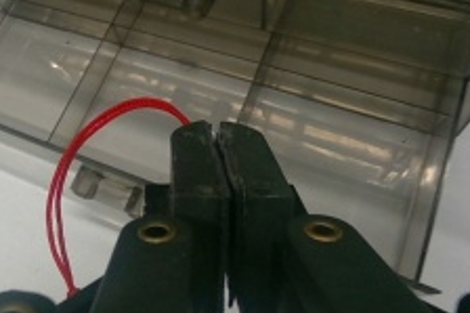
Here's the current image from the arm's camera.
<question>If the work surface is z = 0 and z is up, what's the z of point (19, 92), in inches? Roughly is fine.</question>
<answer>0</answer>
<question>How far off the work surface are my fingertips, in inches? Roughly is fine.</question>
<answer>3</answer>
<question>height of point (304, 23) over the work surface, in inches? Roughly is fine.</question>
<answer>2</answer>
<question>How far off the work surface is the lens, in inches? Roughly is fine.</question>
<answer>7</answer>
